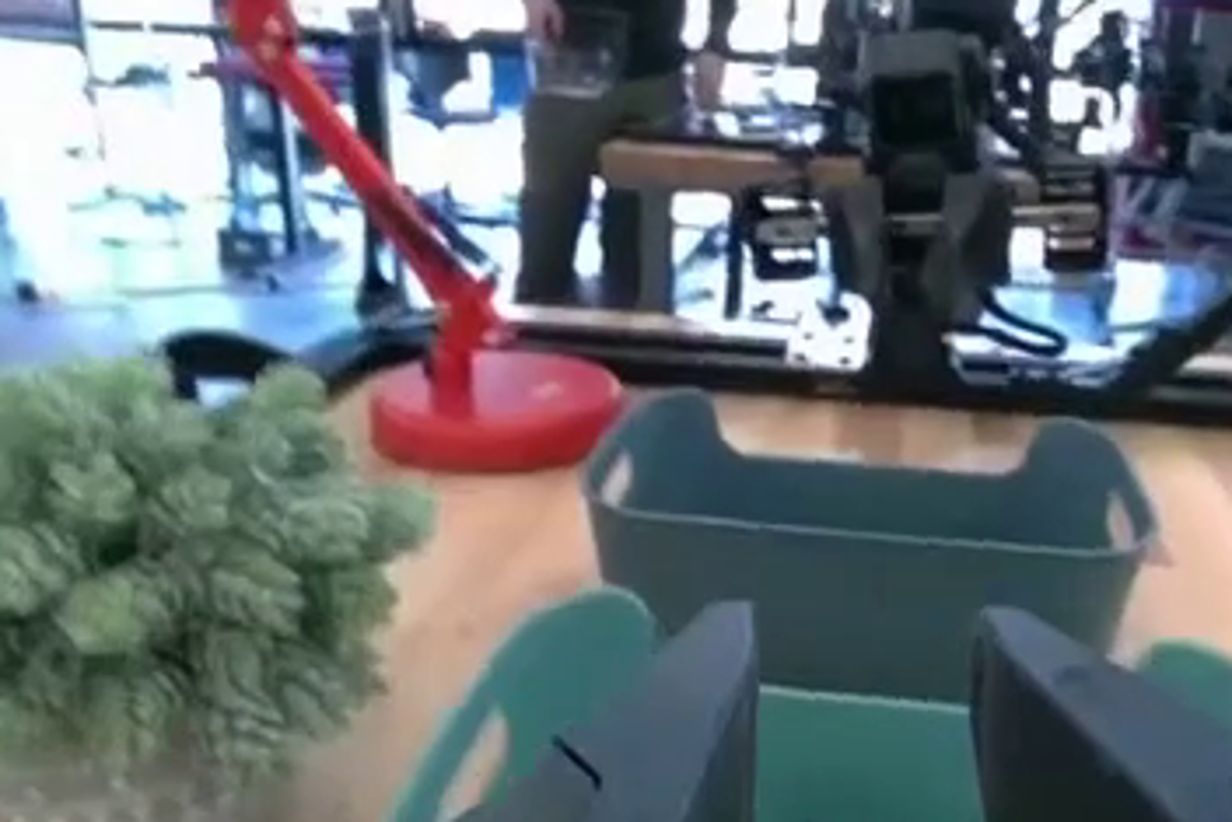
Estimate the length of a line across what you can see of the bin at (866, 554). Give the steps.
True span: about 18.6 cm
Opposite edges: (592, 530), (1136, 571)
Apparent span = sqrt((1136 - 592)^2 + (571 - 530)^2) = 546 px
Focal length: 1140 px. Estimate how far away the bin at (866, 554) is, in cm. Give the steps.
Distance from the camera = focal length * true span / apparent span = 1140 * 18.6 / 546 = 38.8 cm
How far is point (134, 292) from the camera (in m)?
3.587
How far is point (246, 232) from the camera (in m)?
3.894
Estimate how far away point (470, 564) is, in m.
0.559
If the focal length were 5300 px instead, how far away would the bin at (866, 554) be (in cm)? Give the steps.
Distance from the camera = focal length * true span / apparent span = 5300 * 18.6 / 546 = 180.5 cm
